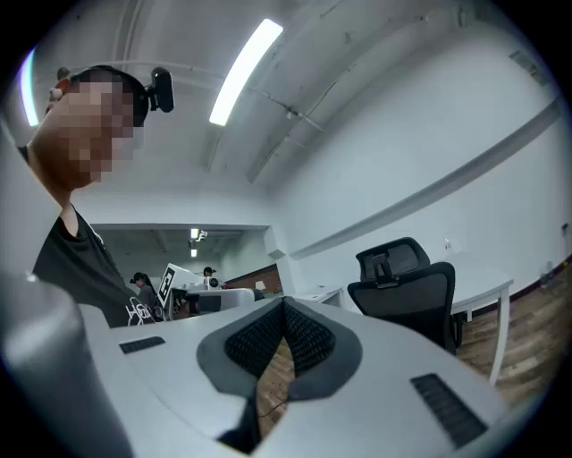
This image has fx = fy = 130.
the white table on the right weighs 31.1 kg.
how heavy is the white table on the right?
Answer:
31.1 kg
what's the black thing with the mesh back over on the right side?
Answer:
it's an office chair.
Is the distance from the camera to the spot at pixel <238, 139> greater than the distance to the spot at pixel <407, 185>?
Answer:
Yep.
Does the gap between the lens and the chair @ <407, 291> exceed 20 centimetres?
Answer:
Yep.
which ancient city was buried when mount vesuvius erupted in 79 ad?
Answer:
pompeii was buried by the eruption, along with nearby herculaneum.
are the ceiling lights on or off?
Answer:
they're on
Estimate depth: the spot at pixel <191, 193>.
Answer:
The camera is 199 centimetres from the spot at pixel <191, 193>.
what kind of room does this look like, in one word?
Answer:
office
